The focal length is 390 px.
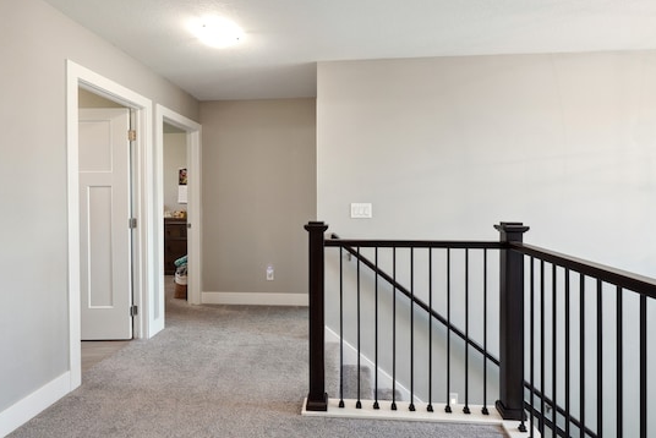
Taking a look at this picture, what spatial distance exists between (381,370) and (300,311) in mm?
1150

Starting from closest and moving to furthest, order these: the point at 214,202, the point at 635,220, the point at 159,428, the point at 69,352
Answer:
1. the point at 159,428
2. the point at 69,352
3. the point at 635,220
4. the point at 214,202

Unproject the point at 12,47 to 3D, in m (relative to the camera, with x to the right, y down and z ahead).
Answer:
(-1.55, -0.85, 1.86)

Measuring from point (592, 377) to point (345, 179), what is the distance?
239cm

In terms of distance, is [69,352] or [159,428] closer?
[159,428]

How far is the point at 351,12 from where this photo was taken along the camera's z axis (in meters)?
2.27

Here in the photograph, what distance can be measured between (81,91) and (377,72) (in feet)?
8.32

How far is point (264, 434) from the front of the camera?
1.85 meters

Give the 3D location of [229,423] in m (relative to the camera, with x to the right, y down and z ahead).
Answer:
(-0.49, 1.01, 1.94)

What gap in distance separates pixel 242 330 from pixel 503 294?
2236mm

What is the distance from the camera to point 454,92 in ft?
10.1

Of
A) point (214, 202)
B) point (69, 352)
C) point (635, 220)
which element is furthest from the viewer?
point (214, 202)

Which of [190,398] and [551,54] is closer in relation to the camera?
[190,398]

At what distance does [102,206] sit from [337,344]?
2196 millimetres

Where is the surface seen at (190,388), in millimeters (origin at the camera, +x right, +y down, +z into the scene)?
(-816, 1001, 2309)

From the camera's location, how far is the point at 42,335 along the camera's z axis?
2056mm

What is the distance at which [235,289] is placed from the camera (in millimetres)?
4285

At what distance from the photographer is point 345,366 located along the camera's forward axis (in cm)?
292

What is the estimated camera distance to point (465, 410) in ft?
6.60

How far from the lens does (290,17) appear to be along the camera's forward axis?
2.32 m

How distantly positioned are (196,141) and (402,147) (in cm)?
230

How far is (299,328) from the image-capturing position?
3.49 metres

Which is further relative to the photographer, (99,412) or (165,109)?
(165,109)
